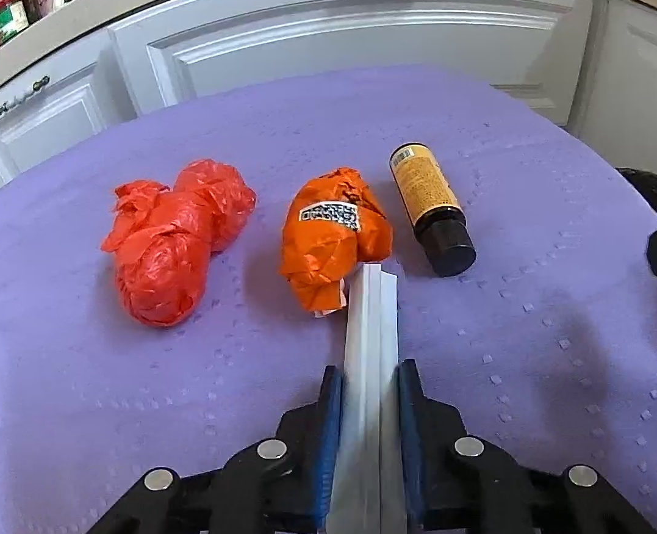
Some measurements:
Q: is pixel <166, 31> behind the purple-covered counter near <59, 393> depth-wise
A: Yes
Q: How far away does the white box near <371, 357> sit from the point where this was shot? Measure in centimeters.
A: 11.5 centimeters
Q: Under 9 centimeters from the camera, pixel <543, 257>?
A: No
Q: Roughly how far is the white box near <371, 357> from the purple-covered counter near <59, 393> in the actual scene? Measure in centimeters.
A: 14.0 centimeters
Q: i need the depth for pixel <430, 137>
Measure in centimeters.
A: 21.5 centimeters
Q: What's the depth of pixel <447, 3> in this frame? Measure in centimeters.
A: 42.4 centimeters
